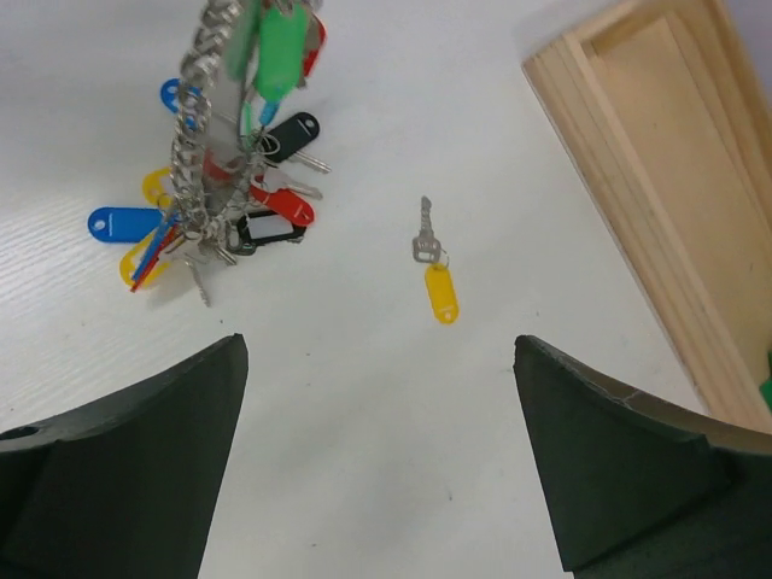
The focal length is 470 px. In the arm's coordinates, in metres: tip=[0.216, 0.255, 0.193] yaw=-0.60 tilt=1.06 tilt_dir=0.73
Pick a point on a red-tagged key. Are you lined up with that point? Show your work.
Red-tagged key: pixel (282, 202)
Where the gripper would land if lowered vertically: (272, 345)
Error right in the image ≈ 0.003 m
Error up in the image ≈ 0.097 m
Image right, in the arm's axes = (cos(yaw), sin(yaw)) = (cos(-0.60), sin(-0.60)) = (0.825, -0.565)
Image up, in the arm's axes = (-sin(yaw), cos(yaw)) = (0.565, 0.825)
Move = error right × image right + error up × image up = 0.003 × (0.825, -0.565) + 0.097 × (0.565, 0.825) = (0.057, 0.078) m
Goal = tip + move = (0.216, 0.255) + (0.057, 0.078) = (0.273, 0.333) m
Distance to move = √(0.057² + 0.078²) = 0.097 m
Lined up (within 0.02 m)? 0.097 ≥ 0.02, so no
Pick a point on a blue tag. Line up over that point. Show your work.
Blue tag: pixel (111, 223)
Where the gripper would land if lowered vertically: (272, 345)
Error right in the image ≈ -0.098 m
Error up in the image ≈ 0.071 m
Image right, in the arm's axes = (cos(yaw), sin(yaw)) = (cos(-0.60), sin(-0.60)) = (0.825, -0.565)
Image up, in the arm's axes = (-sin(yaw), cos(yaw)) = (0.565, 0.825)
Move = error right × image right + error up × image up = -0.098 × (0.825, -0.565) + 0.071 × (0.565, 0.825) = (-0.041, 0.114) m
Goal = tip + move = (0.216, 0.255) + (-0.041, 0.114) = (0.175, 0.369) m
Distance to move = √((-0.041)² + 0.114²) = 0.121 m
Lined up to begin with (within 0.02 m)? 0.121 ≥ 0.02, so no
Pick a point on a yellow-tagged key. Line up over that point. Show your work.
Yellow-tagged key: pixel (157, 186)
Where the gripper would land if lowered vertically: (272, 345)
Error right in the image ≈ -0.075 m
Error up in the image ≈ 0.098 m
Image right, in the arm's axes = (cos(yaw), sin(yaw)) = (cos(-0.60), sin(-0.60)) = (0.825, -0.565)
Image up, in the arm's axes = (-sin(yaw), cos(yaw)) = (0.565, 0.825)
Move = error right × image right + error up × image up = -0.075 × (0.825, -0.565) + 0.098 × (0.565, 0.825) = (-0.007, 0.123) m
Goal = tip + move = (0.216, 0.255) + (-0.007, 0.123) = (0.209, 0.378) m
Distance to move = √((-0.007)² + 0.123²) = 0.123 m
Lined up to begin with (within 0.02 m)? 0.123 ≥ 0.02, so no
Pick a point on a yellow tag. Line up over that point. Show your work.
Yellow tag: pixel (440, 290)
Where the gripper would land if lowered vertically: (272, 345)
Error right in the image ≈ 0.128 m
Error up in the image ≈ 0.043 m
Image right, in the arm's axes = (cos(yaw), sin(yaw)) = (cos(-0.60), sin(-0.60)) = (0.825, -0.565)
Image up, in the arm's axes = (-sin(yaw), cos(yaw)) = (0.565, 0.825)
Move = error right × image right + error up × image up = 0.128 × (0.825, -0.565) + 0.043 × (0.565, 0.825) = (0.130, -0.037) m
Goal = tip + move = (0.216, 0.255) + (0.130, -0.037) = (0.346, 0.218) m
Distance to move = √(0.130² + (-0.037)²) = 0.135 m
Lined up to begin with (within 0.02 m)? 0.135 ≥ 0.02, so no
